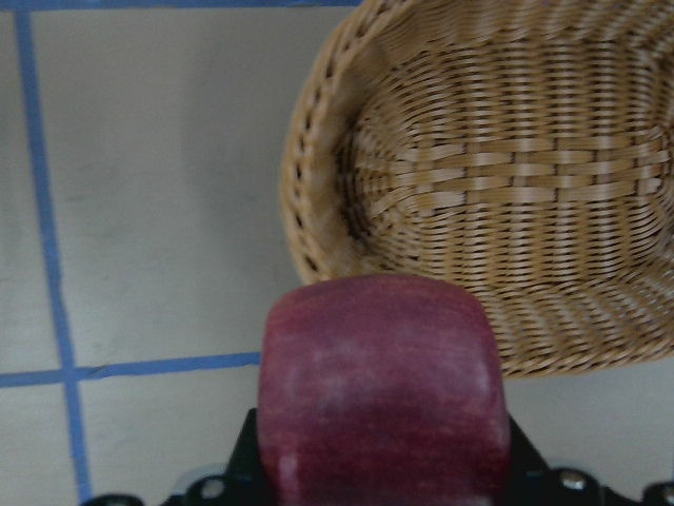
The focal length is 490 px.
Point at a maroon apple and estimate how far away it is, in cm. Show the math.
Location: (382, 411)
Opposite edges: (259, 390), (502, 390)
Span in the image = 502 - 259 = 243 px
True span ≈ 6.7 cm
Distance from the camera = focal length × true span / span in the image = 490 × 6.7 / 243 = 13.5 cm
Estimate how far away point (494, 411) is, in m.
0.131
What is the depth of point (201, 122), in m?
0.315
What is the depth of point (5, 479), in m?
0.342
